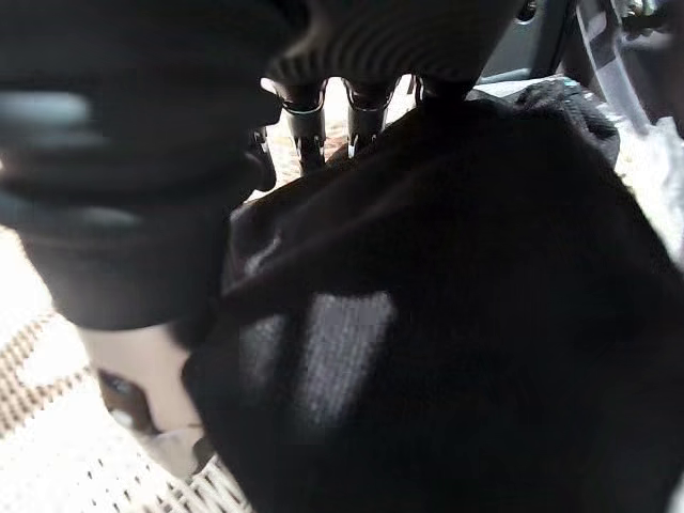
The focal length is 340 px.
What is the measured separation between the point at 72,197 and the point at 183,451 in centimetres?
6.4

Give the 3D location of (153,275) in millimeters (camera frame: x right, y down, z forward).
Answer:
(-32, 0, 62)

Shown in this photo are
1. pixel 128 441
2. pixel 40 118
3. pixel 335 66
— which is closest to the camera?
pixel 40 118

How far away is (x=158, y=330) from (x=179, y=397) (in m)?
0.018

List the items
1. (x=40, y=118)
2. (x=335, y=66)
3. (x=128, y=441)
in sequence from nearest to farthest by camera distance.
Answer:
1. (x=40, y=118)
2. (x=335, y=66)
3. (x=128, y=441)

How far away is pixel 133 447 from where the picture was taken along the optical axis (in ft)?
0.503

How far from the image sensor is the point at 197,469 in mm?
87

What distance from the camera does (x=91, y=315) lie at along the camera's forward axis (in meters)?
0.066

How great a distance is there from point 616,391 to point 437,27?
3.35 inches

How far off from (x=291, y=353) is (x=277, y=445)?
1.8cm

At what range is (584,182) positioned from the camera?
10.1 centimetres

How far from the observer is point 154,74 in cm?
4.4

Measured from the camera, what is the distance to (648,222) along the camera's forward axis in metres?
0.097

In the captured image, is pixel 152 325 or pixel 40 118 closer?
pixel 40 118

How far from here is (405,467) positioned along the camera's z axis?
0.217ft

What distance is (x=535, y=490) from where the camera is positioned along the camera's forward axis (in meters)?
0.070

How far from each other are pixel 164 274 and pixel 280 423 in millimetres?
37

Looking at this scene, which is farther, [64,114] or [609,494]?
[609,494]

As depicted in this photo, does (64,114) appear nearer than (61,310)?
Yes

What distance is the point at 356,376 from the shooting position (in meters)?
0.076

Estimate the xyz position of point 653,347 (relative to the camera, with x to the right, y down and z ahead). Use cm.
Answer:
(7.7, 1.8, 7.9)

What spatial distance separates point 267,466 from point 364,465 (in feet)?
0.063

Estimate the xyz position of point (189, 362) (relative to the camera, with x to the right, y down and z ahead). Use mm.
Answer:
(-30, 20, 74)
